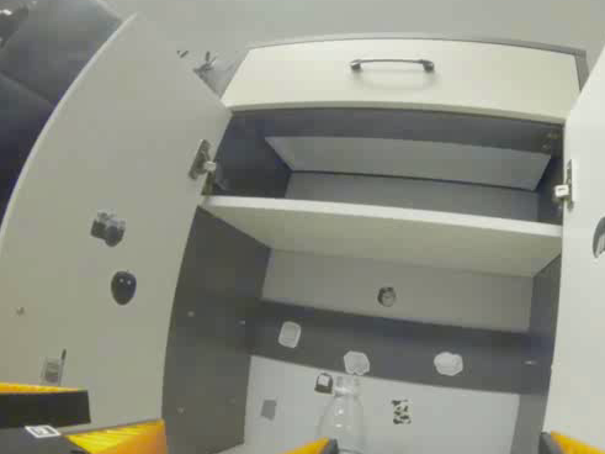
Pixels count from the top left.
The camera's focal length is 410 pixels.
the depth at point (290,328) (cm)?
71.6 cm
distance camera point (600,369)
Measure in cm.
19.9 cm
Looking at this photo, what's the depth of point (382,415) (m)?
0.617 m
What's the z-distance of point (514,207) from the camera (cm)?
64.1 cm
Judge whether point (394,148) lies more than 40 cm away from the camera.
yes
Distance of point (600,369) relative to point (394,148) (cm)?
48.3 cm
